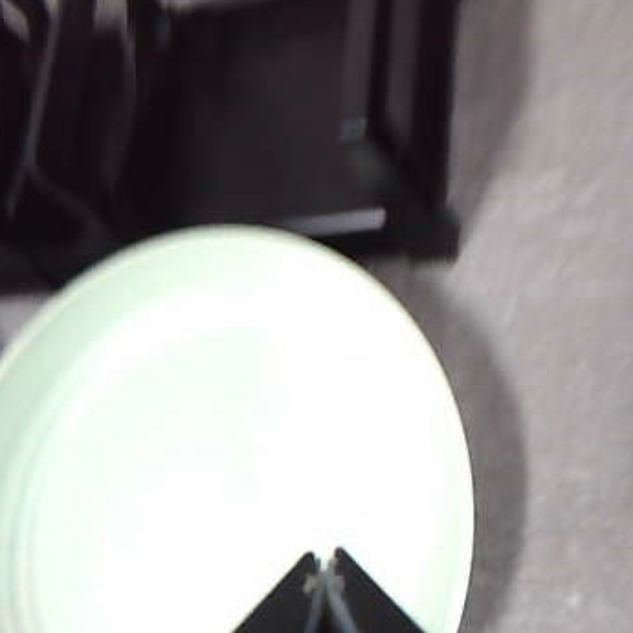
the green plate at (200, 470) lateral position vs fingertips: Left by 4.4 cm
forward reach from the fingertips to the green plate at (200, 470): 14.8 cm
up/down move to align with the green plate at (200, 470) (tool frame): Down by 5.2 cm
